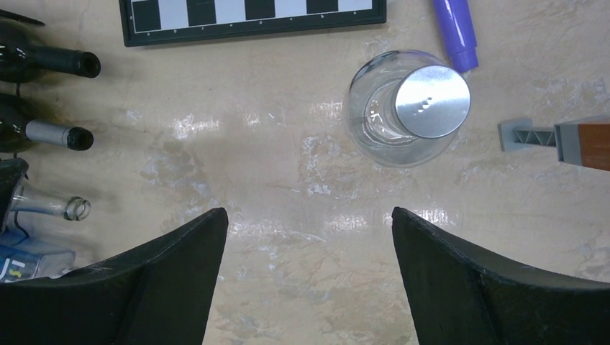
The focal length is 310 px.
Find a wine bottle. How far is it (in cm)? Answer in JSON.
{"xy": [28, 57], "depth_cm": 35.9}
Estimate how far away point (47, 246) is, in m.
0.439
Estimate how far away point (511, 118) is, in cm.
35.1
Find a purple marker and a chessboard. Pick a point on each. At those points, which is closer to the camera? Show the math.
Purple marker: pixel (456, 17), depth ≈ 31.6 cm
Chessboard: pixel (162, 21), depth ≈ 37.3 cm
Comparison: 31.6 < 37.3
Answer: purple marker
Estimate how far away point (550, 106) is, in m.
0.343
